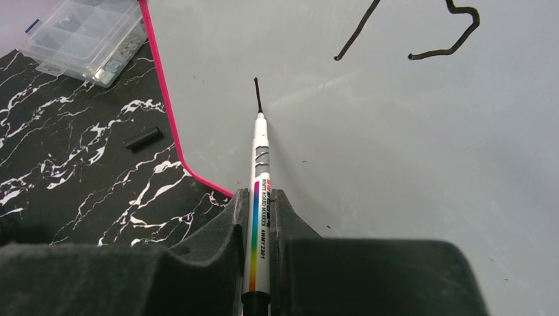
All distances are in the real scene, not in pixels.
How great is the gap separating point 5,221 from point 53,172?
69 mm

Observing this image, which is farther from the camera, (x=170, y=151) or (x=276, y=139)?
(x=170, y=151)

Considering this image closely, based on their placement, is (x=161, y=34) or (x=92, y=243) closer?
(x=161, y=34)

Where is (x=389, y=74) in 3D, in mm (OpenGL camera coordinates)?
(53, 41, -144)

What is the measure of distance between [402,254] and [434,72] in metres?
0.125

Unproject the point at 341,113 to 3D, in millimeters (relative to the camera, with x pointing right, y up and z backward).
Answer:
(36, 26, -172)

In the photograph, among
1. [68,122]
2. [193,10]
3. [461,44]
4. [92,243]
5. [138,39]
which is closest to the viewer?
[461,44]

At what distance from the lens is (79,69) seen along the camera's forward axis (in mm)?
374

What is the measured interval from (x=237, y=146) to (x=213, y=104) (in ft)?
0.127

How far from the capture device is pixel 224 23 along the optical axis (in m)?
0.173

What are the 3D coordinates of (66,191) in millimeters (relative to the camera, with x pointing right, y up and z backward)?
(-246, -39, -335)

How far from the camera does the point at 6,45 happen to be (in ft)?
1.520

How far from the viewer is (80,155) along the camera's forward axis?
1.167 ft

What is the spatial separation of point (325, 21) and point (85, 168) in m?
0.333

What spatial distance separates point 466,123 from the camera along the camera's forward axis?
14.0cm

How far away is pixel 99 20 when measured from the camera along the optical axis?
0.401 meters

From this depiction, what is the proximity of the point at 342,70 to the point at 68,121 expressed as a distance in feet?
1.255

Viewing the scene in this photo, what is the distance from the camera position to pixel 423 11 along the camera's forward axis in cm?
12.1

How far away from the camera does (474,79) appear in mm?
127

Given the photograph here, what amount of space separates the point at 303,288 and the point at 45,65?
0.486m

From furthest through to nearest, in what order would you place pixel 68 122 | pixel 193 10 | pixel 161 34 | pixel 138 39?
pixel 138 39
pixel 68 122
pixel 161 34
pixel 193 10

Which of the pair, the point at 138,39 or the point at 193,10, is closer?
the point at 193,10

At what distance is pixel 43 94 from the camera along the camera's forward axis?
0.408m
